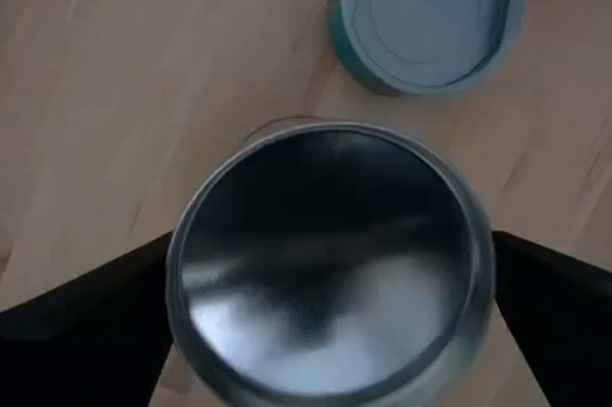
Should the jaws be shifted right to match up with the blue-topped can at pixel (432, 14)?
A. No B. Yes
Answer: B. Yes
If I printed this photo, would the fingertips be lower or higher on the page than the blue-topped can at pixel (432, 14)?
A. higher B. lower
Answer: B. lower
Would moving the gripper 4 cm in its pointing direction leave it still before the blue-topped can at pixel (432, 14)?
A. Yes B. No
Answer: A. Yes
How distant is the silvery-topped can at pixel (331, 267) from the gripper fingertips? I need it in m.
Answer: 0.016 m
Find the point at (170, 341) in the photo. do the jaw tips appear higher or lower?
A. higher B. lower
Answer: A. higher
